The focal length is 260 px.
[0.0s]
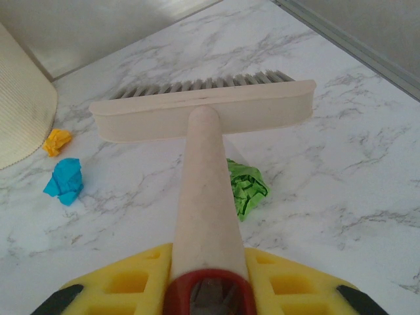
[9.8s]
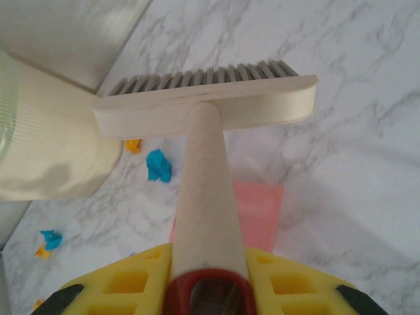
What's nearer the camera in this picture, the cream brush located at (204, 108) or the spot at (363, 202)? the cream brush located at (204, 108)
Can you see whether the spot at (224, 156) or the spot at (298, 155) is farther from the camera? the spot at (298, 155)
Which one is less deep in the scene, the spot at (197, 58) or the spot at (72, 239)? the spot at (197, 58)
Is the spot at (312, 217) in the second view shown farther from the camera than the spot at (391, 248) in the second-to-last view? yes
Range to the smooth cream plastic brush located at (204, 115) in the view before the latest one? 14.8 centimeters
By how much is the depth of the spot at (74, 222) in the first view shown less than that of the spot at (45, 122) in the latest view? 9.2 centimeters
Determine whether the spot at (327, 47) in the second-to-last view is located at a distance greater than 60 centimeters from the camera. no
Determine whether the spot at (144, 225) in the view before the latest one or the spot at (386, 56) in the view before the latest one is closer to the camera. the spot at (144, 225) in the view before the latest one
